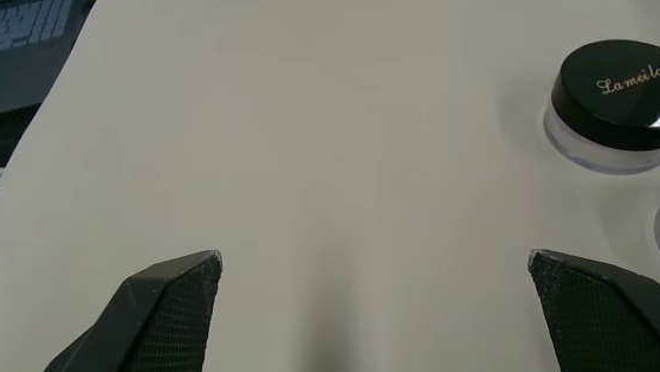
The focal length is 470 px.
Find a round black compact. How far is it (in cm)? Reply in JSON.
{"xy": [627, 98], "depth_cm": 16.9}
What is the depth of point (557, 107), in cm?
18.5
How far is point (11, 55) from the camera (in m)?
0.55
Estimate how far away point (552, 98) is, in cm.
19.0
